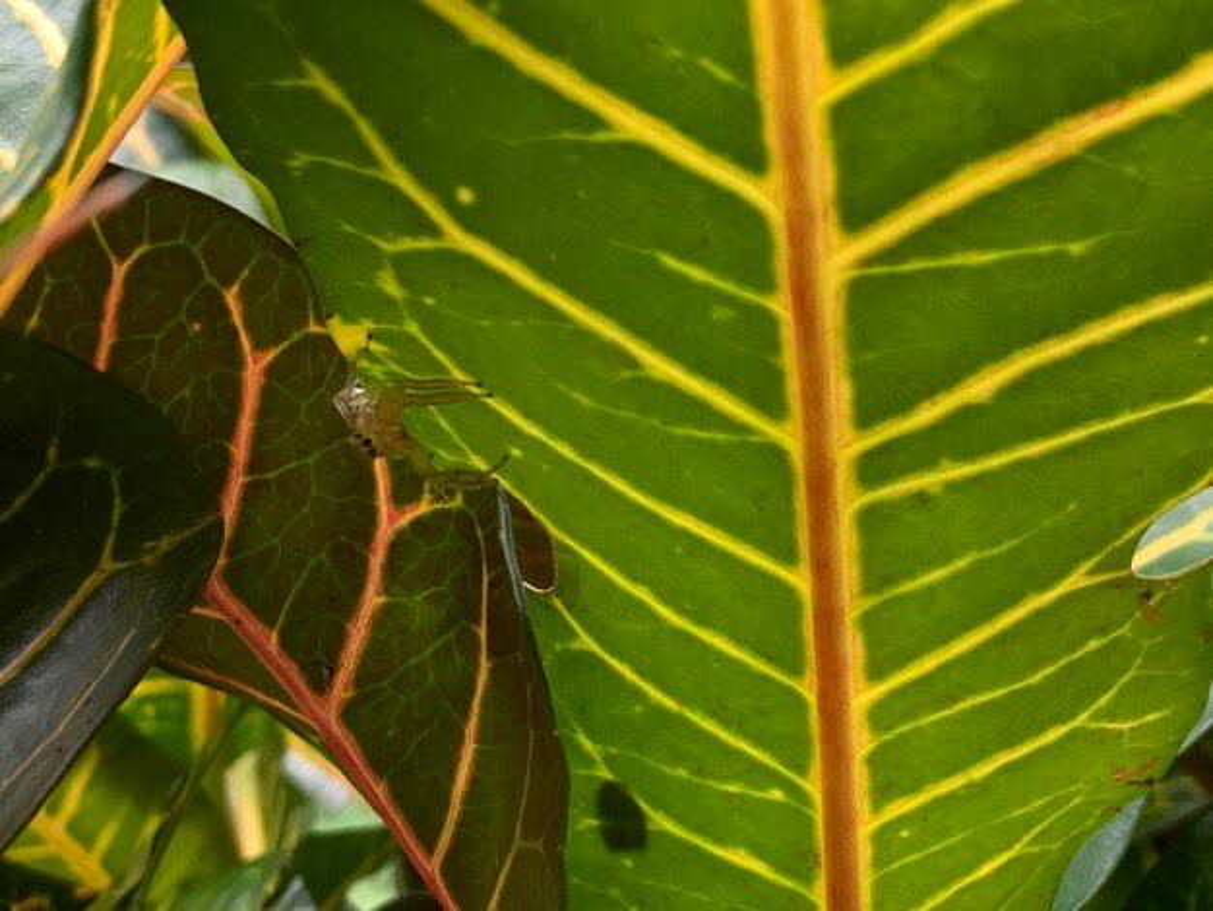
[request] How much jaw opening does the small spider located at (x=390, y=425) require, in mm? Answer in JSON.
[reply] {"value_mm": 7}
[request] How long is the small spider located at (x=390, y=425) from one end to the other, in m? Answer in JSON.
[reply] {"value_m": 0.014}
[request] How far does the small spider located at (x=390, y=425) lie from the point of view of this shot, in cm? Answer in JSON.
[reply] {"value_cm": 17.8}
